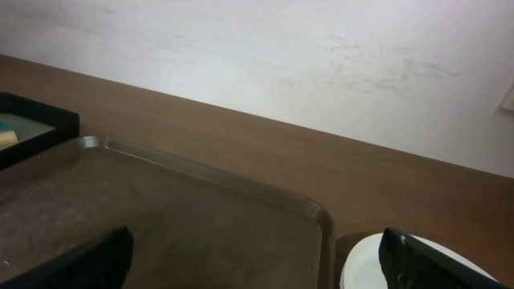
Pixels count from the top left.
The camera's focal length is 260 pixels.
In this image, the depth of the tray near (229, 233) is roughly 30.7 centimetres.
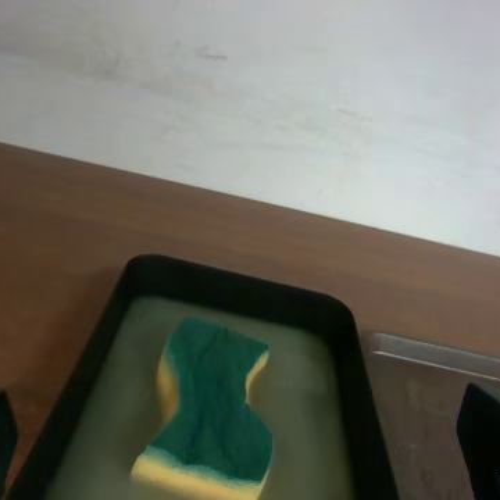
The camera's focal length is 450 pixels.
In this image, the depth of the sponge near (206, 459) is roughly 23.8 centimetres.
